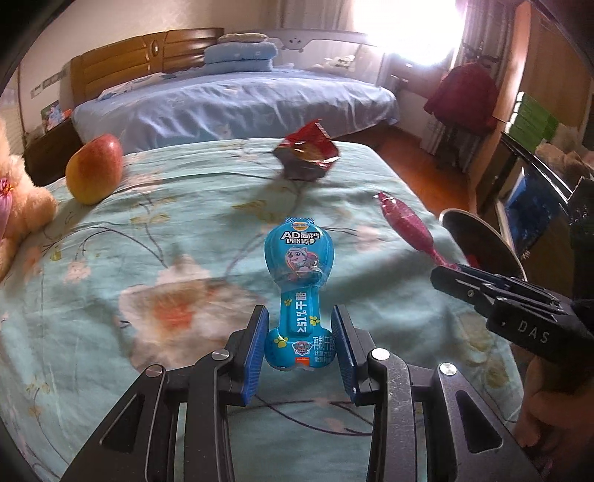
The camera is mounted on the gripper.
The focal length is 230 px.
Checking: how far is the point at 181,326 from my camera right now? (in millimetres) Answer in JSON.
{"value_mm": 135}
what is distance of the point at 136,327 to the camera
(in millimetres) Answer in JSON.
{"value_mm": 127}
camera to the point at 196,307 distance pls
(in millimetres) Answer in JSON.
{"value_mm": 146}
Please report the distance between the lens and the point at 208,160. (in millimetres) Answer in JSON.
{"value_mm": 275}
How do the point at 449,167 and the point at 219,191 compare, which is closer to the camera? Answer in JSON.
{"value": "point at 219,191"}
From where this photo was taken, how far away is the point at 284,199? (in millimetres) Answer in JSON.
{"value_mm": 235}
